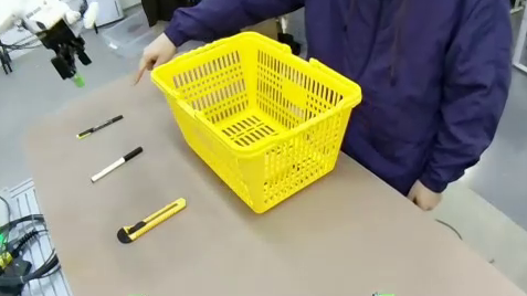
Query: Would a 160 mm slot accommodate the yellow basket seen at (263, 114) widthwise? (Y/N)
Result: N
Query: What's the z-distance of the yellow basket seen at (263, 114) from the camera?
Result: The depth of the yellow basket seen at (263, 114) is 0.926 m.
